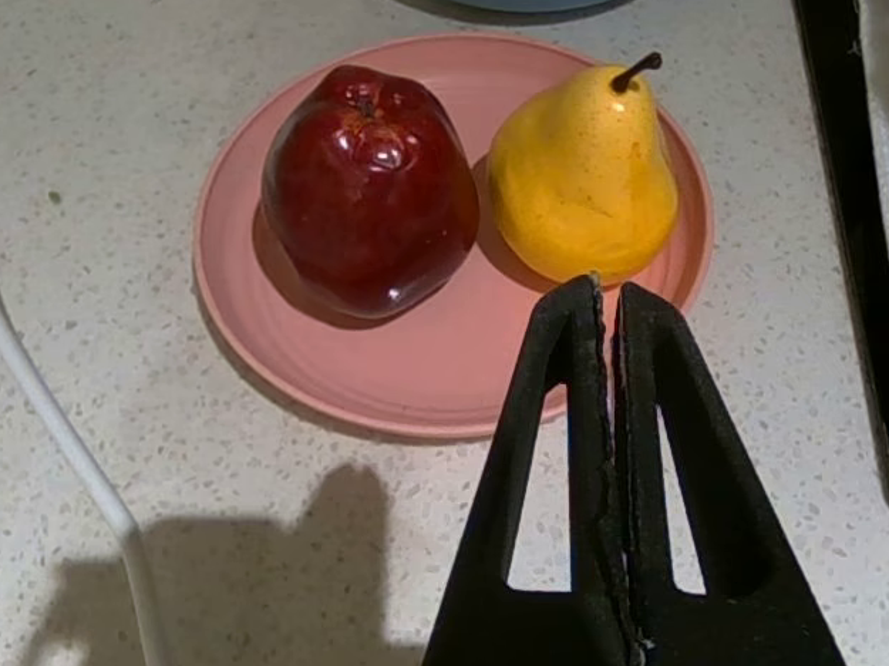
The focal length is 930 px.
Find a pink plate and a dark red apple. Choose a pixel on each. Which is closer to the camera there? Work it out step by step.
Pink plate: pixel (406, 376), depth ≈ 32.3 cm
Dark red apple: pixel (367, 170), depth ≈ 27.8 cm
Depths: 27.8 < 32.3
Closer to the camera: dark red apple
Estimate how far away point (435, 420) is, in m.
0.310
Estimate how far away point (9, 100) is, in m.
0.396
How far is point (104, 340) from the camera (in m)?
0.333
